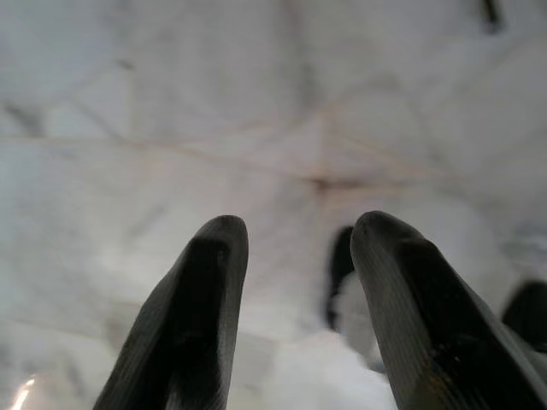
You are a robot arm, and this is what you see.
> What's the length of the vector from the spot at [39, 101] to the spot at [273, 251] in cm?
69.1
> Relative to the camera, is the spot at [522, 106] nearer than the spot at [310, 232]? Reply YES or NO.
NO.
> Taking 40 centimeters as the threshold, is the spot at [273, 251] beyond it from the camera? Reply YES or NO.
YES.
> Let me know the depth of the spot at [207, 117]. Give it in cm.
80.5
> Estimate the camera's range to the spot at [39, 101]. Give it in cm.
85.2
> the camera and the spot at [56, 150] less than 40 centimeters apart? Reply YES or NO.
NO.
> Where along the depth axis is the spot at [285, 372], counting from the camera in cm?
72.1
